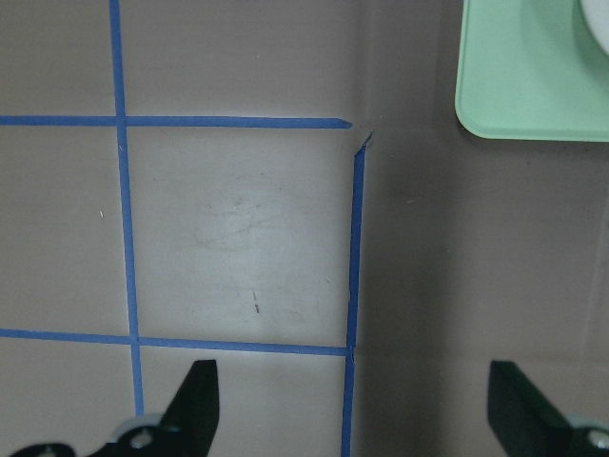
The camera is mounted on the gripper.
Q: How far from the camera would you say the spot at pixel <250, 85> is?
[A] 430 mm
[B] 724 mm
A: A
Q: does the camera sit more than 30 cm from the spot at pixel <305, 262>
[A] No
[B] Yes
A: B
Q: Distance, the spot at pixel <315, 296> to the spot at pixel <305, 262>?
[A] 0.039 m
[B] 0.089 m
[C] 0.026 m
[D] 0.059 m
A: A
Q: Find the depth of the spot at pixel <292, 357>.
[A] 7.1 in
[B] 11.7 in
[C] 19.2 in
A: C
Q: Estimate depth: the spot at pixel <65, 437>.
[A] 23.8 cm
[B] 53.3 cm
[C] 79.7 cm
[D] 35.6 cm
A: B
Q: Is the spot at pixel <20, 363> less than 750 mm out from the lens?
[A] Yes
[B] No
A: A
